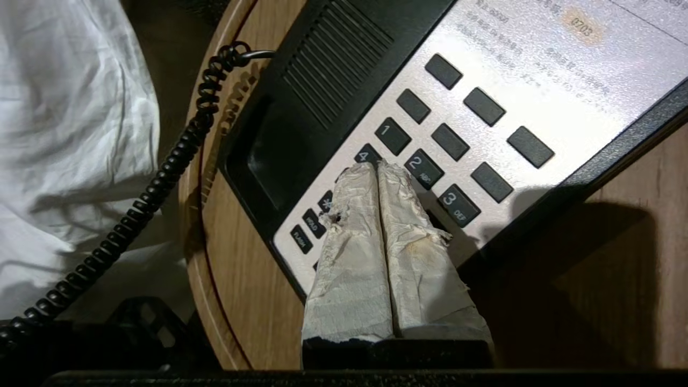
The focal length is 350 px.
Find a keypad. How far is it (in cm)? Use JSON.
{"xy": [421, 165], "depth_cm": 14.3}
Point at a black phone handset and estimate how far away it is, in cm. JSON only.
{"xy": [235, 55], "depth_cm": 25.9}
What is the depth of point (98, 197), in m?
0.399
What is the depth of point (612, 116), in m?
0.108
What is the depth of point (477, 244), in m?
0.132
